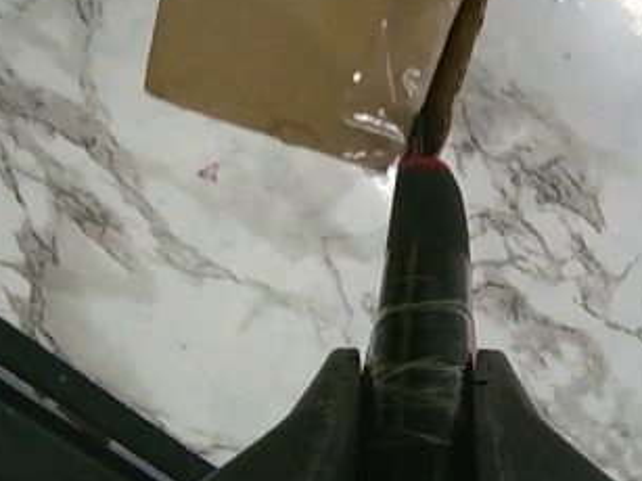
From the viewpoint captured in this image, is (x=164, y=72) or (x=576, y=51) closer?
(x=164, y=72)

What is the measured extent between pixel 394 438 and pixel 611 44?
224 millimetres

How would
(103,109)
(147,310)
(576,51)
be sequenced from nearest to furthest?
(576,51), (103,109), (147,310)

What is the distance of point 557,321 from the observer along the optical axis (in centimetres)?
34.5

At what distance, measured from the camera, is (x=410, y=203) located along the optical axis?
0.171 m

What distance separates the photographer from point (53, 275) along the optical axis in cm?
34.2

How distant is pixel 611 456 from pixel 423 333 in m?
0.294

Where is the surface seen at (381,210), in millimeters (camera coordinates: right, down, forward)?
(24, -12, 321)

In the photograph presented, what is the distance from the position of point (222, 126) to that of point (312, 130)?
0.294 ft

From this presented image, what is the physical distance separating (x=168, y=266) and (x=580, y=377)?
0.185 m

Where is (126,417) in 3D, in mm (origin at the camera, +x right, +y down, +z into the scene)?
(-85, 79, 382)

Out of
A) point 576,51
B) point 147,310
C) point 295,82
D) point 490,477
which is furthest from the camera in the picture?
point 147,310

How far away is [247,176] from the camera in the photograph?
0.316 m

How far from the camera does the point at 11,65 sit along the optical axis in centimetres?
29.8

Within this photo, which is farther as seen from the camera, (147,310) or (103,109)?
(147,310)

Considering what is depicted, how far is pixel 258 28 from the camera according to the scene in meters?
0.210

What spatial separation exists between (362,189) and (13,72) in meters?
0.126

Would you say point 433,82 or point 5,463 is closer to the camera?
point 433,82

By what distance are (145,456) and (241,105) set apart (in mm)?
230

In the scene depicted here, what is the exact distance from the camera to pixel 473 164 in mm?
308

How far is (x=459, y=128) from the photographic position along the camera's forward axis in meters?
0.302

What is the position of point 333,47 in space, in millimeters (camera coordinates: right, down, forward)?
(4, -49, 212)

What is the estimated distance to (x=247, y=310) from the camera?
34.7 cm
